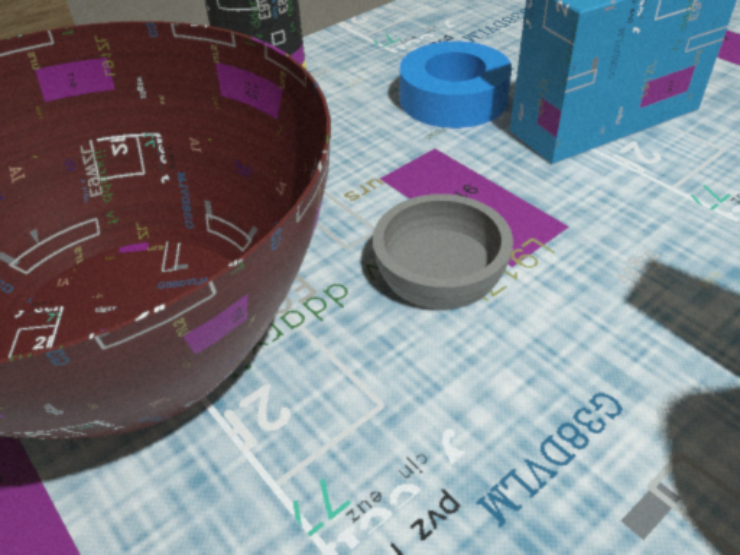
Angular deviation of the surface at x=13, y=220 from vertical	30°
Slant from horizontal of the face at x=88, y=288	0°
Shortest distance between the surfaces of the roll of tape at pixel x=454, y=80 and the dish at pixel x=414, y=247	8 centimetres
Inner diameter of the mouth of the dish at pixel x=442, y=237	5 centimetres
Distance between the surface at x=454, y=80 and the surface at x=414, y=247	14 centimetres
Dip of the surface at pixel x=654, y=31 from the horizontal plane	90°
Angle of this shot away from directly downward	45°
